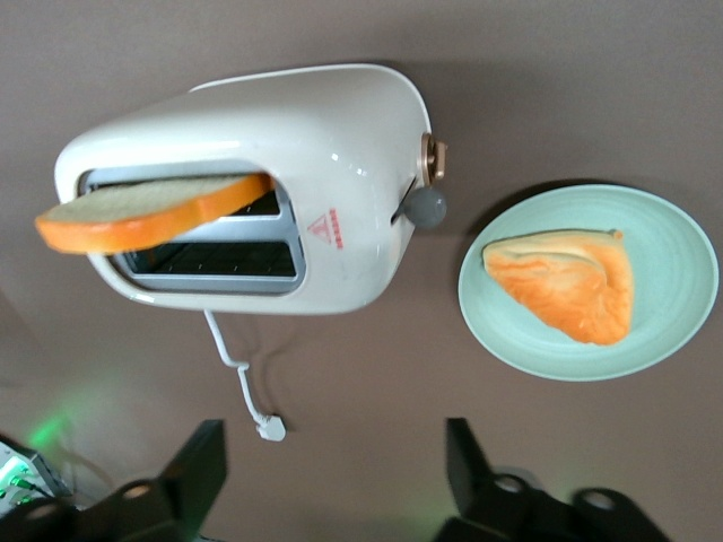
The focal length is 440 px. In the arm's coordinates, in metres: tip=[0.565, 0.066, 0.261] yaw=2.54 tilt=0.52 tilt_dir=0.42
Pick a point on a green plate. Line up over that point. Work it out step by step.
Green plate: pixel (667, 248)
Spot straight below the gripper: (442, 173)
Offset right in the image ≈ 0.184 m
Offset up in the image ≈ -0.047 m
Image right, in the arm's axes = (cos(yaw), sin(yaw)) = (cos(2.54), sin(2.54)) = (-0.824, 0.566)
Image up, in the arm's axes = (-sin(yaw), cos(yaw)) = (-0.566, -0.824)
Move = offset right * image right + offset up * image up = 0.184 * (-0.824, 0.566) + (-0.047) * (-0.566, -0.824) = (-0.125, 0.143) m
Goal = tip + move = (0.565, 0.066) + (-0.125, 0.143) = (0.440, 0.209) m
Distance to move = sqrt((-0.125)^2 + 0.143^2) = 0.190 m
Lined up before moving (within 0.02 m)? 0.190 >= 0.02, so no
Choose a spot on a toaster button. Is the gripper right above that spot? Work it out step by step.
Toaster button: pixel (425, 207)
Spot straight below the gripper: (442, 173)
Offset right in the image ≈ 0.007 m (as if seen from straight overhead; perspective puts the point's pixel left of the landing spot)
Offset up in the image ≈ 0.028 m (as if seen from straight overhead; perspective puts the point's pixel below the landing spot)
Image right, in the arm's axes = (cos(yaw), sin(yaw)) = (cos(2.54), sin(2.54)) = (-0.824, 0.566)
Image up, in the arm's axes = (-sin(yaw), cos(yaw)) = (-0.566, -0.824)
Move = offset right * image right + offset up * image up = 0.007 * (-0.824, 0.566) + 0.028 * (-0.566, -0.824) = (-0.022, -0.019) m
Goal = tip + move = (0.565, 0.066) + (-0.022, -0.019) = (0.543, 0.047) m
Distance to move = sqrt((-0.022)^2 + (-0.019)^2) = 0.029 m
Lined up (within 0.02 m)? 0.029 >= 0.02, so no
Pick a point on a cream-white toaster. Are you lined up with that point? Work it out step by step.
Cream-white toaster: pixel (339, 136)
Spot straight below the gripper: (442, 173)
Offset right in the image ≈ -0.036 m
Offset up in the image ≈ 0.069 m
Image right, in the arm's axes = (cos(yaw), sin(yaw)) = (cos(2.54), sin(2.54)) = (-0.824, 0.566)
Image up, in the arm's axes = (-sin(yaw), cos(yaw)) = (-0.566, -0.824)
Move = offset right * image right + offset up * image up = -0.036 * (-0.824, 0.566) + 0.069 * (-0.566, -0.824) = (-0.009, -0.077) m
Goal = tip + move = (0.565, 0.066) + (-0.009, -0.077) = (0.556, -0.011) m
Distance to move = sqrt((-0.009)^2 + (-0.077)^2) = 0.078 m
Lined up (within 0.02 m)? 0.078 >= 0.02, so no
